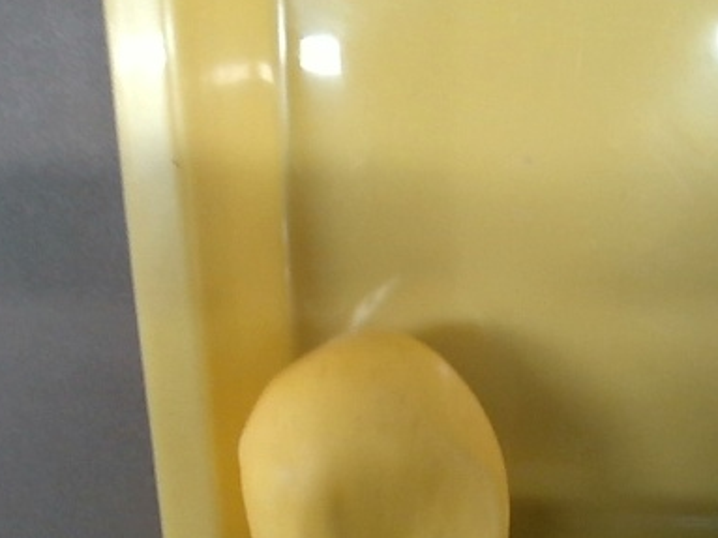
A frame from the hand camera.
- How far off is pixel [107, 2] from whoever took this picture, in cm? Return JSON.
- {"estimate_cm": 16.1}
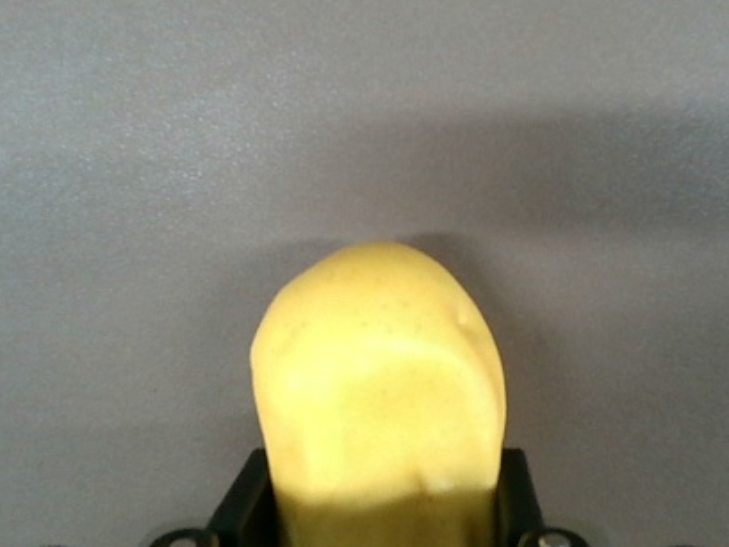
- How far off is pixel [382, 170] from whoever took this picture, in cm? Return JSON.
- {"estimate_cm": 16.8}
